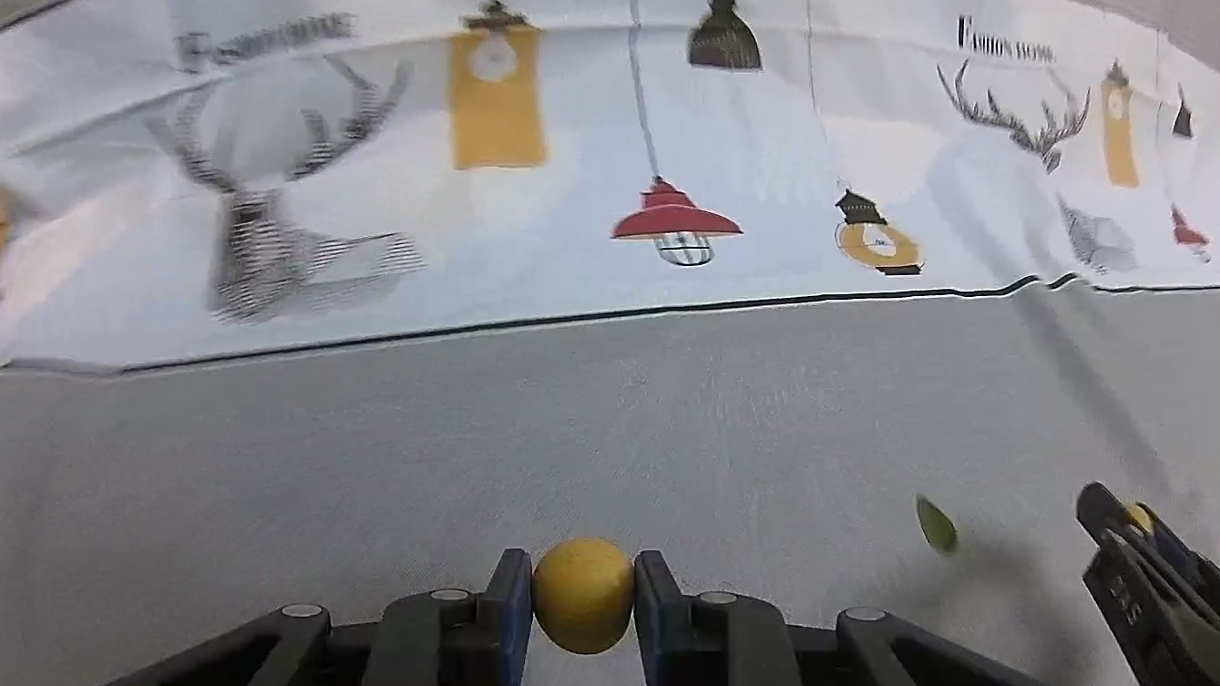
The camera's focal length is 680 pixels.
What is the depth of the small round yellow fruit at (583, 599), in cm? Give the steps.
Real size ≈ 2.3 cm
Opposite edges: (583, 537), (583, 654)
Size in the image = 654 − 537 = 117 px
Distance = focal length × real size / size in the image = 680 × 2.3 / 117 = 13.4 cm
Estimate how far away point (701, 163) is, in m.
0.431
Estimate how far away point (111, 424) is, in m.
0.284
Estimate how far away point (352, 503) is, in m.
0.282
